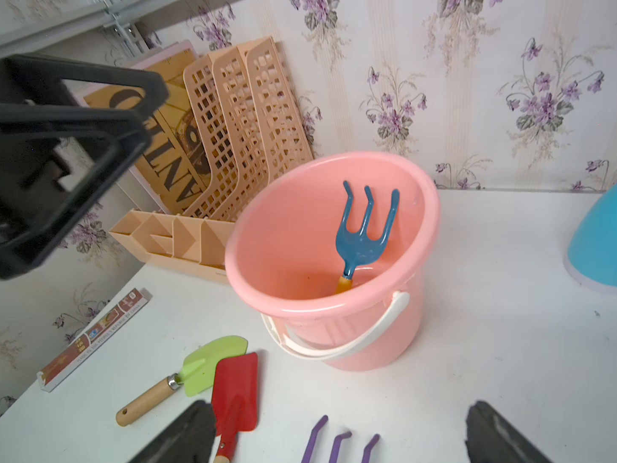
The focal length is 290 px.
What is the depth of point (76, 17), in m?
0.517
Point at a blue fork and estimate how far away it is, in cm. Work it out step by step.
Position in the image: (360, 251)
Edge pixels: (336, 236), (386, 242)
Apparent size = √((386 - 336)² + (242 - 236)²) = 50 px
Real size ≈ 6.7 cm
Depth = focal length × real size / apparent size = 290 × 6.7 / 50 = 38.9 cm
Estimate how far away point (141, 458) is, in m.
0.072
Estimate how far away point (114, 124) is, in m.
0.133
